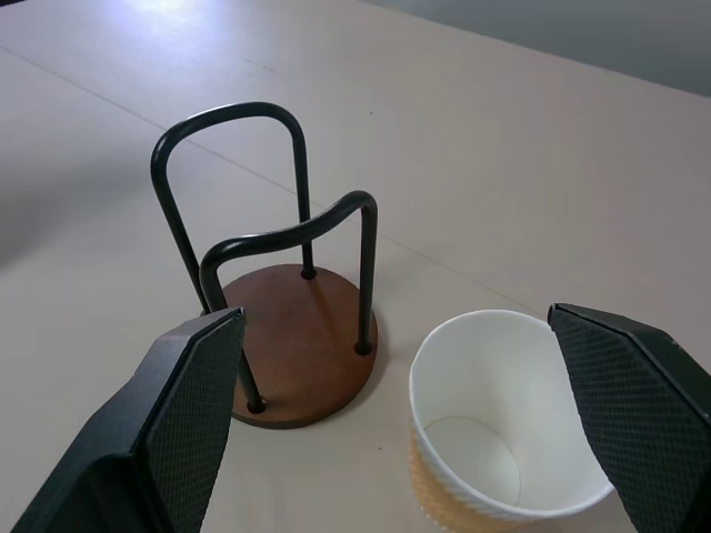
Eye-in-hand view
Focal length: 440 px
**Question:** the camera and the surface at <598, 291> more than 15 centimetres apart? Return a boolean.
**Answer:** true

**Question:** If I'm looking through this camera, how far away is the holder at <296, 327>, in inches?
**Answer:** That's 10.1 inches.

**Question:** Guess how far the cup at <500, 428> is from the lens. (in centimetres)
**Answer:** Depth: 21.4 centimetres.

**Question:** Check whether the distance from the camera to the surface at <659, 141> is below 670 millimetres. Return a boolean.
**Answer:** true

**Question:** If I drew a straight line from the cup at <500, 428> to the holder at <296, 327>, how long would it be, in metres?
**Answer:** Looks like 0.122 metres.

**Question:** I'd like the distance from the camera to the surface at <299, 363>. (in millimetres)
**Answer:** It's about 240 millimetres away.

